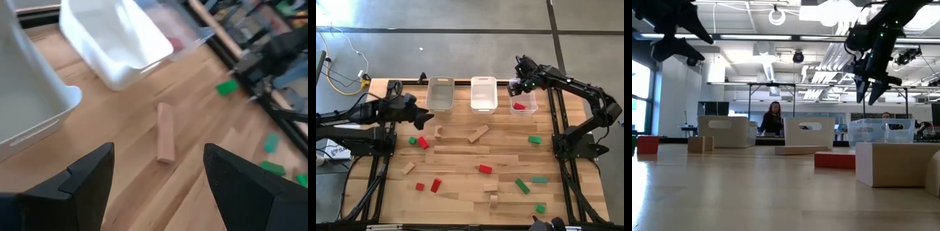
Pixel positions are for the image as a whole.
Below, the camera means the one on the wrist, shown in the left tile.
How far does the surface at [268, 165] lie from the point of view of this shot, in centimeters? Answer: 52.2 centimeters
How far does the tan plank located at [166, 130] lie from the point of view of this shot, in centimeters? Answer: 39.4 centimeters
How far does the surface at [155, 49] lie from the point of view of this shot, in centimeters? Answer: 43.6 centimeters
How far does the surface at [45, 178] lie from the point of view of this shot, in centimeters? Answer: 26.5 centimeters
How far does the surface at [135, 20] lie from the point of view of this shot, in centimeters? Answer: 43.3 centimeters
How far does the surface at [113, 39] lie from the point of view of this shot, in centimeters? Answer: 44.8 centimeters
